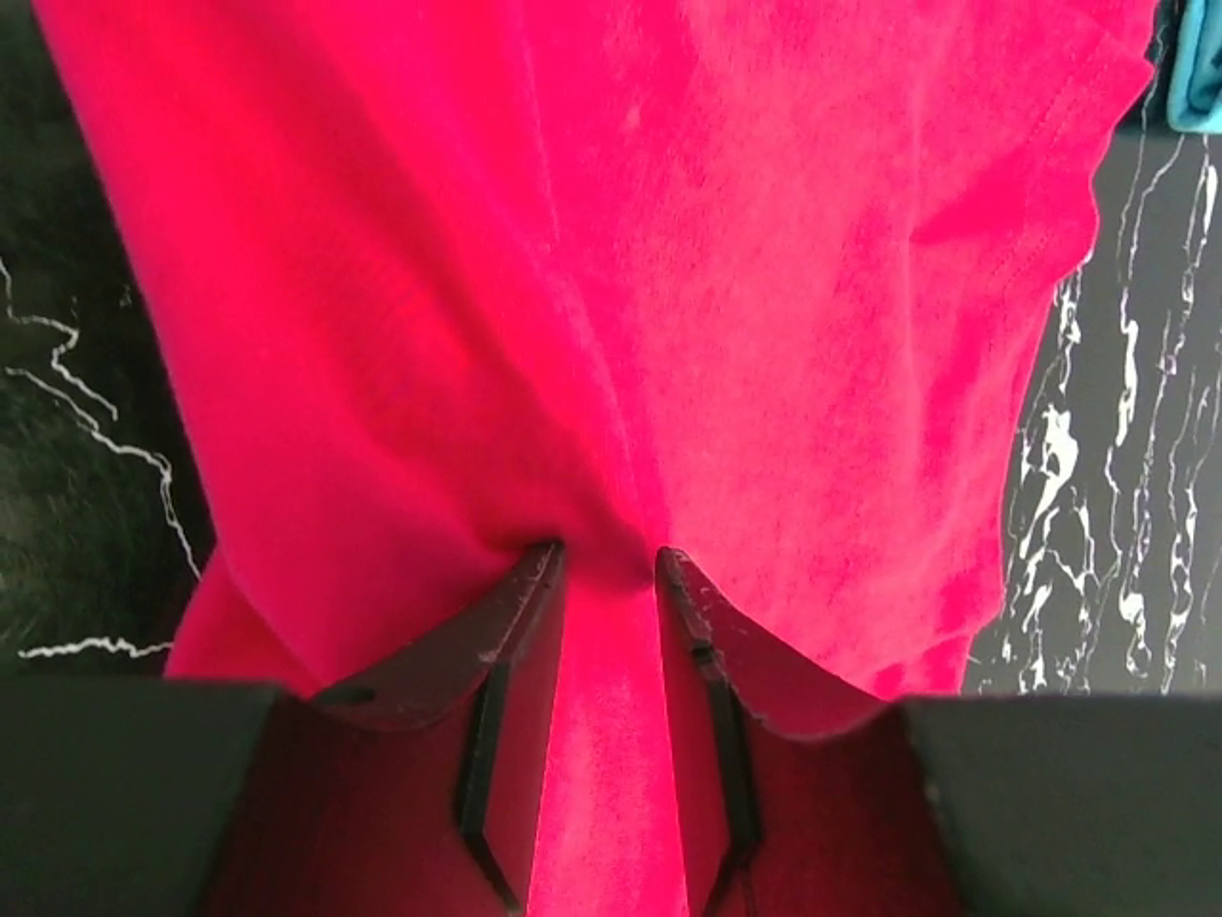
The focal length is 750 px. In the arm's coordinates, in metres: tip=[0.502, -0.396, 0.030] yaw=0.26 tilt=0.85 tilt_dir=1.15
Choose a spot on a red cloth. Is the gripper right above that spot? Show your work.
Red cloth: at (621, 277)
Where the gripper would land: (604, 562)
Offset right in the image ≈ 0.002 m
Offset up in the image ≈ 0.055 m
Image right, in the arm's axes = (cos(yaw), sin(yaw)) = (cos(0.26), sin(0.26)) = (0.966, 0.257)
Image up, in the arm's axes = (-sin(yaw), cos(yaw)) = (-0.257, 0.966)
Move = offset right * image right + offset up * image up = 0.002 * (0.966, 0.257) + 0.055 * (-0.257, 0.966) = (-0.012, 0.054) m
New position = tip + move = (0.502, -0.396) + (-0.012, 0.054) = (0.490, -0.342) m
Length of the move = sqrt((-0.012)^2 + 0.054^2) = 0.055 m
Lined up (within 0.02 m)? 0.055 >= 0.02, so no
